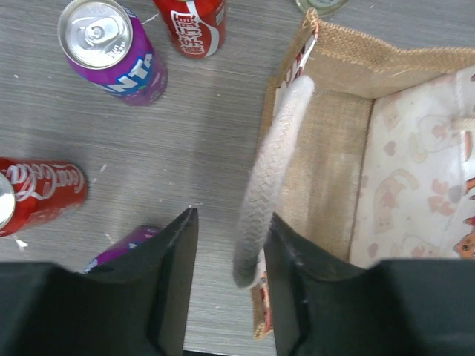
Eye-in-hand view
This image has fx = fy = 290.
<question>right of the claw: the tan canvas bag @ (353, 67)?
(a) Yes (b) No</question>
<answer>a</answer>
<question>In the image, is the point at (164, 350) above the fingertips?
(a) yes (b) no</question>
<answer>b</answer>
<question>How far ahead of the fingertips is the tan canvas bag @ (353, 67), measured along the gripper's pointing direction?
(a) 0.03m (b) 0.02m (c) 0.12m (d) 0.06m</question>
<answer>c</answer>
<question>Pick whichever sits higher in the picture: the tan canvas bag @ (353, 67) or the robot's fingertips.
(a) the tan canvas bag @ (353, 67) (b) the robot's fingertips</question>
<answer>a</answer>
